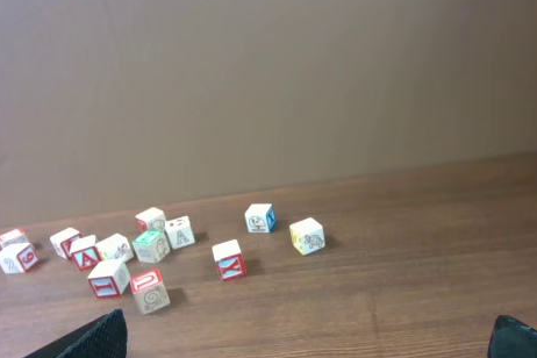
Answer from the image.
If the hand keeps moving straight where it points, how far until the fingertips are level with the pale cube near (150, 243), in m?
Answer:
0.333 meters in the pointing direction.
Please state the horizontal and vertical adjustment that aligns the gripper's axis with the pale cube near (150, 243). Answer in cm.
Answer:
Move 20.0 centimeters to the left and 18.0 centimeters down.
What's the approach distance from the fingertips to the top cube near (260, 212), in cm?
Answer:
Roughly 38.0 centimeters.
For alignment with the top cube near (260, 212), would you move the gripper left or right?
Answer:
The answer is left.
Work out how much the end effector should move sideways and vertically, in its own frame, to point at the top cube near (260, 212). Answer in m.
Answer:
To line the gripper up with the top cube near (260, 212) in its own frame, it should move 0.066 meters to the left and 0.159 meters down.
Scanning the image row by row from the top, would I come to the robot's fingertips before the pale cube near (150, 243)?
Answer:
No.
